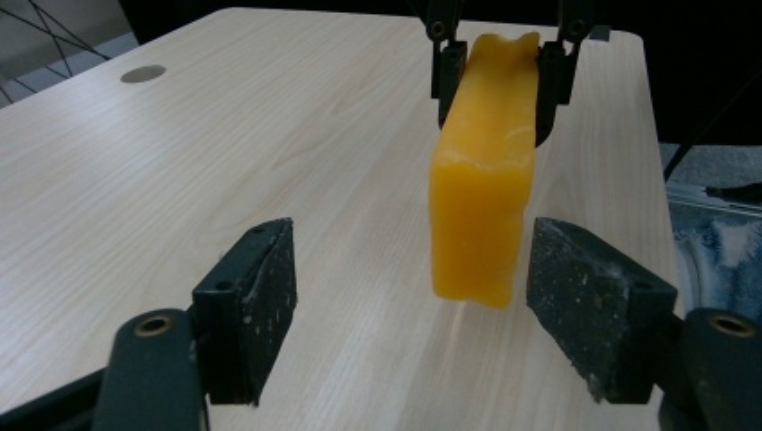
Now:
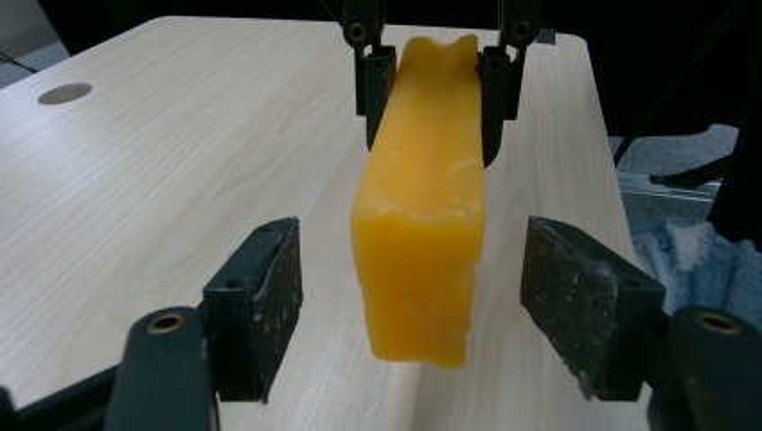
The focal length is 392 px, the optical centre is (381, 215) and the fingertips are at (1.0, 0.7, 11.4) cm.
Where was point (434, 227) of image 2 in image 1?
[494, 173]
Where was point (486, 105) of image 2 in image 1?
[542, 90]
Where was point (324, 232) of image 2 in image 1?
[372, 202]
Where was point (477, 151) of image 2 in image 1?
[531, 122]
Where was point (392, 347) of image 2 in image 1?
[451, 284]
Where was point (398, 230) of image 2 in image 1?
[465, 175]
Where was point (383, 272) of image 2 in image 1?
[450, 212]
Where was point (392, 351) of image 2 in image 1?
[450, 288]
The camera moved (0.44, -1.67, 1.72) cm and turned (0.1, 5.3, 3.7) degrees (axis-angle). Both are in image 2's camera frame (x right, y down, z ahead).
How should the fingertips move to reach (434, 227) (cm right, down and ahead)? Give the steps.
Same point in image 1: (494, 173)
Lens distortion: small
Without the rotation = (494, 173) rotated by (-0.1, -5.3, -3.7) degrees = (453, 169)
Shift in y = 169 - 227 = -58 px
Pixels from centre = 169 - 215 = -46 px
Depth = (focal length * move down - pixels from centre * move ahead) / shift = (392 * (-1.67) - (-46) * 1.72) / (-58) = (-654.64 - (-79.12)) / (-58) = -575.52 / (-58) = 9.9 cm
Right of the camera = (x - centre x) * depth / focal length = (434 - 381) * 9.9 / 392 = 1.3 cm
Down from the camera = (y - centre y) * depth / focal length = (227 - 215) * 9.9 / 392 = 0.3 cm
From the fingertips = (right, down, depth) - fingertips = (1.3, 0.3, 9.9) - (1.0, 0.7, 11.4) = (0.3, -0.4, -1.5) cm
Would the fingertips close on that exact spot? yes
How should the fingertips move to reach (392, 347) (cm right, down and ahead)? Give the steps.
Same point in image 1: (451, 284)
Lens distortion: small
Without the rotation = (451, 284) rotated by (-0.1, -5.3, -3.7) degrees = (418, 280)
Shift in y = 280 - 347 = -67 px
Pixels from centre = 280 - 215 = 65 px
Depth = (focal length * move down - pixels from centre * move ahead) / shift = (392 * (-1.67) - 65 * 1.72) / (-67) = (-654.64 - 111.8) / (-67) = -766.44 / (-67) = 11.4 cm
Right of the camera = (x - centre x) * depth / focal length = (392 - 381) * 11.4 / 392 = 0.3 cm
Down from the camera = (y - centre y) * depth / focal length = (347 - 215) * 11.4 / 392 = 3.8 cm
From the fingertips = (right, down, depth) - fingertips = (0.3, 3.8, 11.4) - (1.0, 0.7, 11.4) = (-0.7, 3.1, 0.0) cm
Would the fingertips close on that exact spot? no
